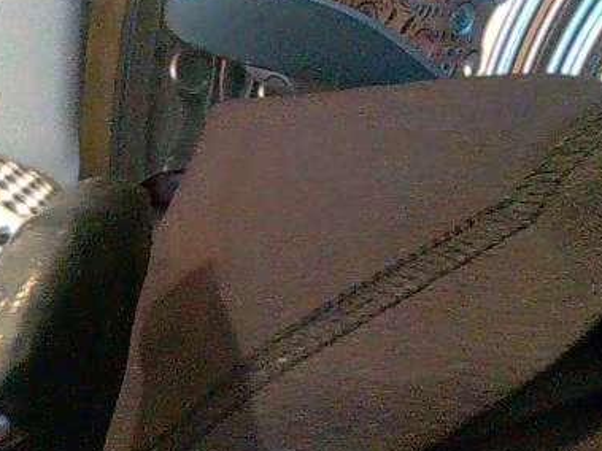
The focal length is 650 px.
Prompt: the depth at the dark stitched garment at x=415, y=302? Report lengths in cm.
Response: around 8.4 cm

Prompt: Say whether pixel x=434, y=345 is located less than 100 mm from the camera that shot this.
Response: yes

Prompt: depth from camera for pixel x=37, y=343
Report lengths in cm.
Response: around 5.9 cm

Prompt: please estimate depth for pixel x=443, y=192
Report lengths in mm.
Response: around 90 mm

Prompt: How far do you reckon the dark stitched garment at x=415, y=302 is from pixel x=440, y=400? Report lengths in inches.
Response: around 0.5 in

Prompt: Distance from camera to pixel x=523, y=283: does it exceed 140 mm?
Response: no

